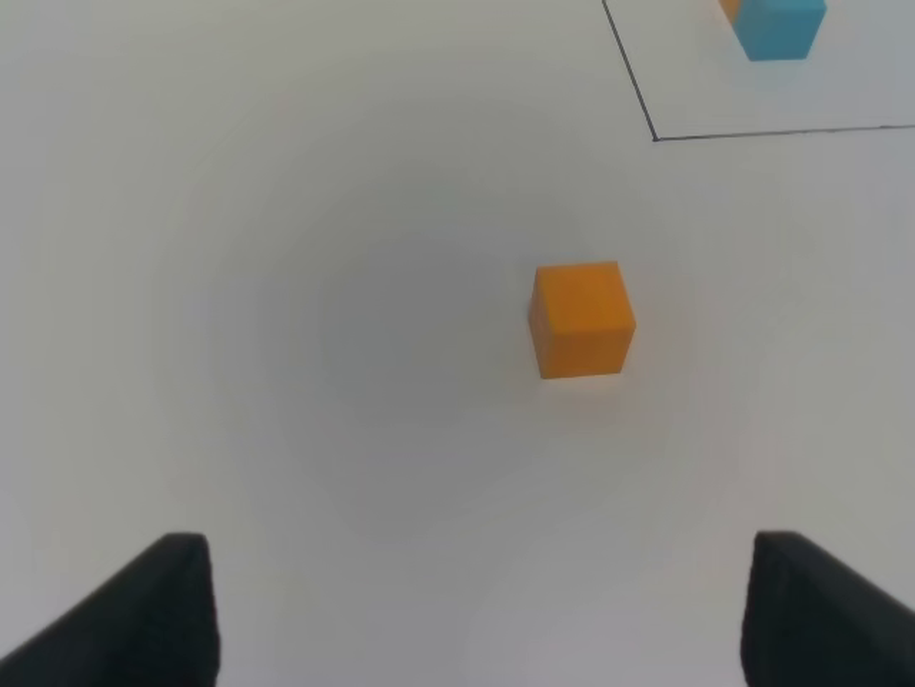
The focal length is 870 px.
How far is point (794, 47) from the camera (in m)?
0.563
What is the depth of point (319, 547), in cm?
36.0
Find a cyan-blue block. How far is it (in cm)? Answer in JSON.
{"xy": [777, 29], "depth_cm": 55.5}
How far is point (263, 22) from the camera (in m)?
0.569
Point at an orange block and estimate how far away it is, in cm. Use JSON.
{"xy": [582, 321], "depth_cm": 38.9}
